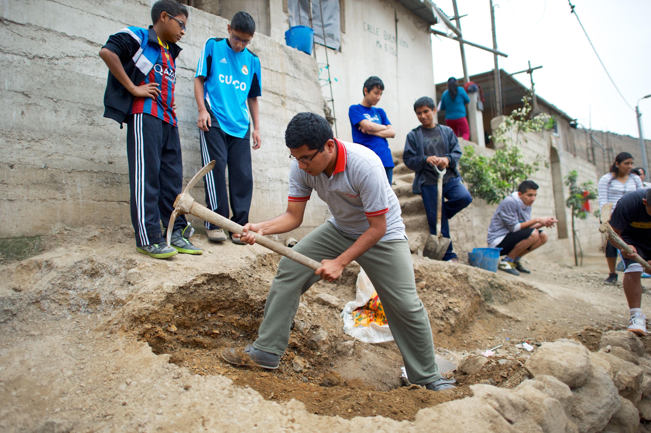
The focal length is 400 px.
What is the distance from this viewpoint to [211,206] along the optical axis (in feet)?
10.3

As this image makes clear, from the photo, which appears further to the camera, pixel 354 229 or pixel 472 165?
pixel 472 165

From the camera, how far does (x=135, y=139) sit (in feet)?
8.59

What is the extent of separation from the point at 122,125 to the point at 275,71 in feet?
6.36

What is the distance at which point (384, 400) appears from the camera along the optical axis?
6.21ft

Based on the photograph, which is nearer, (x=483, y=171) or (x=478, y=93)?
(x=483, y=171)

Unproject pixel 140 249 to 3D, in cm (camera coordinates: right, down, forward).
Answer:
(-124, 22, 265)

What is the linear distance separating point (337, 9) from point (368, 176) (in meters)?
5.49

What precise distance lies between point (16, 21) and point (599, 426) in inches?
176

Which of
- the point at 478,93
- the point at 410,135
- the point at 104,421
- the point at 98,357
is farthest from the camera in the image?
the point at 478,93

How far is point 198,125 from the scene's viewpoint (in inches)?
120

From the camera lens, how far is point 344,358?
2.65 metres

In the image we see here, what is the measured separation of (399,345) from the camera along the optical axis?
224cm

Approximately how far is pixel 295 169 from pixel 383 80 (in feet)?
18.5

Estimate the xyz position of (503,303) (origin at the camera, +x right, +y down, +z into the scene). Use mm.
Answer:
(1861, 913, 4137)

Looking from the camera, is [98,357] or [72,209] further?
[72,209]

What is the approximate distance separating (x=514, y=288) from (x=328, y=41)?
14.9 feet

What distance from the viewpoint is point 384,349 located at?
9.50ft

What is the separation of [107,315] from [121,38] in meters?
1.78

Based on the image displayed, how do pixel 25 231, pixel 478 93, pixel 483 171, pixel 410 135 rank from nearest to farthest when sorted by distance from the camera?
pixel 25 231
pixel 410 135
pixel 483 171
pixel 478 93

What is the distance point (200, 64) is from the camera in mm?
3215

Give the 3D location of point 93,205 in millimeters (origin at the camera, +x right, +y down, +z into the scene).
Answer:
(-1739, -86, 2969)

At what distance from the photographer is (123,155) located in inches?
124
